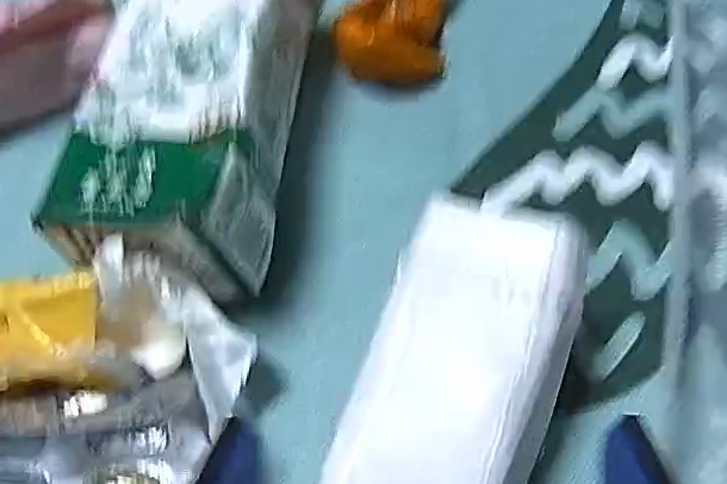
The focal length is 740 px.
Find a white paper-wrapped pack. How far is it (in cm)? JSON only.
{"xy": [457, 414], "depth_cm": 13.1}
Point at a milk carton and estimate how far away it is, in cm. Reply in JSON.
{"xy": [192, 104], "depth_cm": 16.3}
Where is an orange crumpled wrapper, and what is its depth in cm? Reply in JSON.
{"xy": [396, 26], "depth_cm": 20.5}
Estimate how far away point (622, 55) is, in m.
0.21
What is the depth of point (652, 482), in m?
0.10
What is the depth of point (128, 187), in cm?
15.0
